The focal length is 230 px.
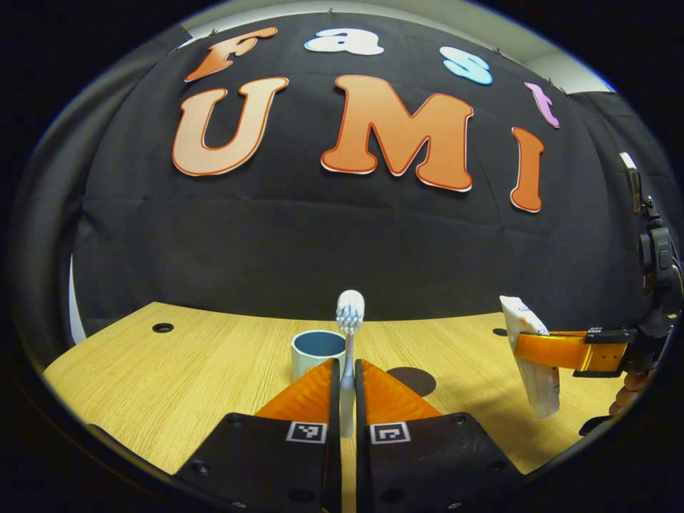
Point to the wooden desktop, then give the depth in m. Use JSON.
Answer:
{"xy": [207, 363], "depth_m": 0.312}

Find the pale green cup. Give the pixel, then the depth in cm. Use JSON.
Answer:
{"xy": [316, 350], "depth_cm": 33.7}

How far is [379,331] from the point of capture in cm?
53.3

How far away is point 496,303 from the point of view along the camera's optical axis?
0.605 metres

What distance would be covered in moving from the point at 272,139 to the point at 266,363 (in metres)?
0.537

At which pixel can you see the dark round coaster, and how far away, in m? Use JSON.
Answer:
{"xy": [415, 380], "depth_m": 0.322}

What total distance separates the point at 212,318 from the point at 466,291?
2.307 ft

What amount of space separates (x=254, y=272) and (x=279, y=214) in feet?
0.562

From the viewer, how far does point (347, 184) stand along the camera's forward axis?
0.490m

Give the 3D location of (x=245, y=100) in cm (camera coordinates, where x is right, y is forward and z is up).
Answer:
(-24.6, 41.1, 45.6)

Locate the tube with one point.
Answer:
(541, 389)

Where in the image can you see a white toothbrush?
(349, 313)

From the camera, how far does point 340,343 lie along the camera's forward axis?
1.061ft

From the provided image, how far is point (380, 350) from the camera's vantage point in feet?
1.443

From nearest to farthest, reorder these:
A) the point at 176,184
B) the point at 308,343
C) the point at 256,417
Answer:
the point at 256,417 → the point at 308,343 → the point at 176,184

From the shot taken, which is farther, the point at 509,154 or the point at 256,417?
the point at 509,154

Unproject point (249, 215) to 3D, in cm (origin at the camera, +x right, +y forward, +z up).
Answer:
(-21.3, 48.9, 10.8)

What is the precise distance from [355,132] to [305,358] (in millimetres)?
515

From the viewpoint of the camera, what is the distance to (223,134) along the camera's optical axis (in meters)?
0.431

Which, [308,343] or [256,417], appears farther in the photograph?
[308,343]

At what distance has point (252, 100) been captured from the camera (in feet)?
1.360

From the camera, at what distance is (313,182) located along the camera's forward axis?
48.3 cm
